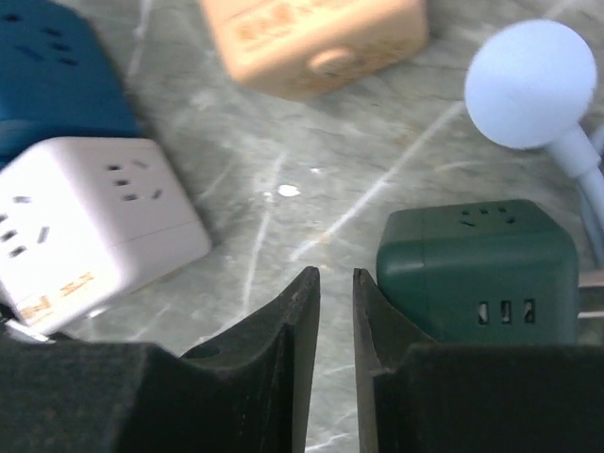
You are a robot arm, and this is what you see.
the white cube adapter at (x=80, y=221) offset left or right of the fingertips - 8.5 cm left
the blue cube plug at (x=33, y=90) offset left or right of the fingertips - 10.0 cm left
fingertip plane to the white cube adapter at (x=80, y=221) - 0.6 cm
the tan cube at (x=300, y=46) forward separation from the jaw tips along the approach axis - 2.1 cm
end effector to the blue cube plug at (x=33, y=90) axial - 3.9 cm
